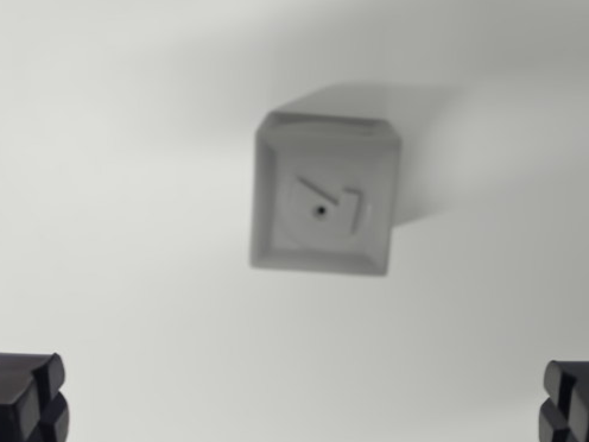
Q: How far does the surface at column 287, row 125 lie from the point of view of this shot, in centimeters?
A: 24.4 cm
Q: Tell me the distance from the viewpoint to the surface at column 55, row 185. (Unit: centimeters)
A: 28.4 cm
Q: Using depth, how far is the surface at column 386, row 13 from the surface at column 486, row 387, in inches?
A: 7.5 in
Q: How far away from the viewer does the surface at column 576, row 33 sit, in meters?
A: 0.251 m
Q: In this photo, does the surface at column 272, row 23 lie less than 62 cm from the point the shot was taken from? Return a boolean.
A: true
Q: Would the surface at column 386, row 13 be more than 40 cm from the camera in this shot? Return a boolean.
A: false
